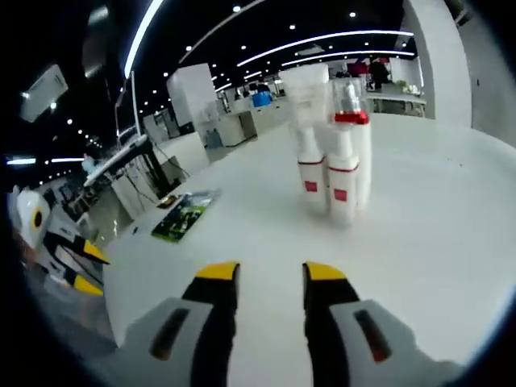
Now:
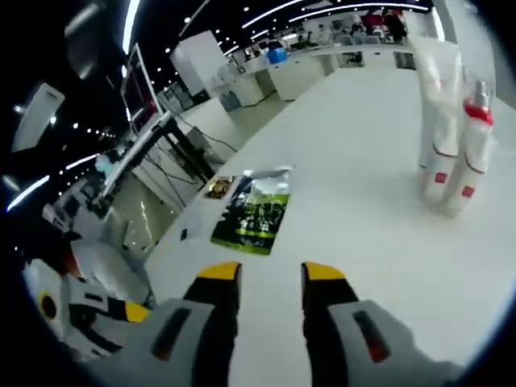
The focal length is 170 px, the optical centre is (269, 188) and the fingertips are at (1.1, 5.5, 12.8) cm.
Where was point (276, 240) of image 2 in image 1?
[186, 235]
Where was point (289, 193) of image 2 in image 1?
[207, 206]
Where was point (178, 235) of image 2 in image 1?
[131, 231]
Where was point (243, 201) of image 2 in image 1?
[179, 211]
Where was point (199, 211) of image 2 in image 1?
[150, 216]
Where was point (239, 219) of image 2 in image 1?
[172, 222]
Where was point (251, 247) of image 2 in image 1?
[172, 238]
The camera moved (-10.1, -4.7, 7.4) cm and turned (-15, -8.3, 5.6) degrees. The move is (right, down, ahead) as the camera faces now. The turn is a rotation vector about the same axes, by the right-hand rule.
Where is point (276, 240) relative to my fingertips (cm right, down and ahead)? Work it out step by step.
Same point in image 1: (186, 235)
Lens distortion: too large to triangulate
Depth ≈ 20.7 cm
Right of the camera ≈ 0.9 cm
Down from the camera ≈ 6.5 cm
Offset = (right, down, depth) - fingertips = (0.9, 6.5, 20.7) - (1.1, 5.5, 12.8) = (-0.2, 1.0, 7.9) cm
Is that point where the fingertips would close? no
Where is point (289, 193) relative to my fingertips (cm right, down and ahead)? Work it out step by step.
Same point in image 1: (207, 206)
Lens distortion: small
Corrected for the turn = (207, 206) rotated by (15, 8.3, -5.6) degrees = (233, 166)
Disparity in x = 233 - 289 = -56 px
Pixels from centre = 233 - 269 = -36 px
Depth = (focal length · move right - pixels from centre · move ahead) / disparity = (170 · (-10.1) - (-36) · 7.4) / (-56) = (-1717 - (-266.4)) / (-56) = -1450.6 / (-56) = 25.9 cm
Right of the camera = (x - centre x) · depth / focal length = (289 - 269) · 25.9 / 170 = 3.0 cm
Down from the camera = (y - centre y) · depth / focal length = (193 - 188) · 25.9 / 170 = 0.8 cm
Offset = (right, down, depth) - fingertips = (3.0, 0.8, 25.9) - (1.1, 5.5, 12.8) = (1.9, -4.7, 13.1) cm
Is that point where the fingertips would close? no
